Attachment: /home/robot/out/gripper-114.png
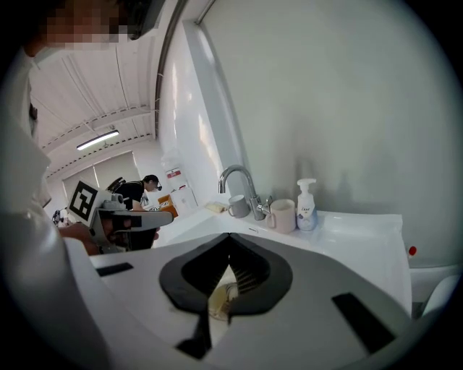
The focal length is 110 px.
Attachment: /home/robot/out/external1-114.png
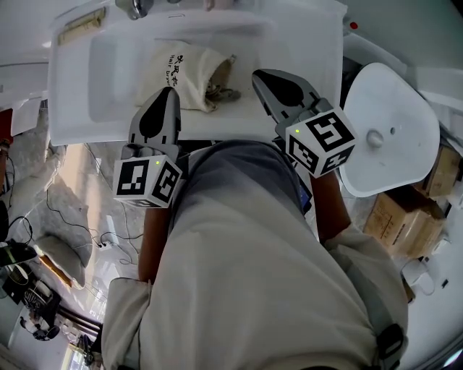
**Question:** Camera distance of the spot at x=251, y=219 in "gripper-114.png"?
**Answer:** Roughly 48.1 cm.

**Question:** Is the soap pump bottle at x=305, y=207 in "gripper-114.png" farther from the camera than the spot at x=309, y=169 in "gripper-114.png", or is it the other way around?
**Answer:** The spot at x=309, y=169 in "gripper-114.png".

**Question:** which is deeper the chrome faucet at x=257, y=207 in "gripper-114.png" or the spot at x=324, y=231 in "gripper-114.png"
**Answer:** The chrome faucet at x=257, y=207 in "gripper-114.png".

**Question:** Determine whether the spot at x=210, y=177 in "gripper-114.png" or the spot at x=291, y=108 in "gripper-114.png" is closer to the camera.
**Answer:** The spot at x=291, y=108 in "gripper-114.png".

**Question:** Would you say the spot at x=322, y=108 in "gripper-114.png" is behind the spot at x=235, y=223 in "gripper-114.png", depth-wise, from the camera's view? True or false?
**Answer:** False.

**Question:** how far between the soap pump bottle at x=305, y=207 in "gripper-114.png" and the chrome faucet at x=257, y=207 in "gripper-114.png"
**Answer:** Roughly 19.7 cm.

